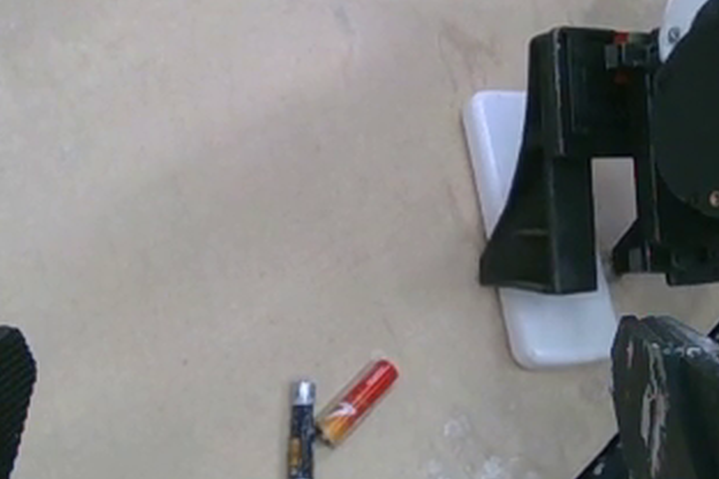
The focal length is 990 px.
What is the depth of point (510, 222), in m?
0.416
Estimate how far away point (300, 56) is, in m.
0.459
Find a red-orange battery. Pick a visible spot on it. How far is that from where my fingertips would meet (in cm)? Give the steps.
Where the fingertips would meet: pixel (332, 335), depth ≈ 14.8 cm
Red-orange battery: pixel (374, 381), depth ≈ 40.3 cm
Ahead = object depth - fingertip depth = 40.3 - 14.8 = 25.5 cm
Right of the fingertips ≈ 0.3 cm
Down from the fingertips ≈ 6.1 cm
Straight-line distance = √(ahead² + right² + down²) = √(25.5² + 0.3² + 6.1²) = 26.2 cm
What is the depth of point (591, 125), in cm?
37.5
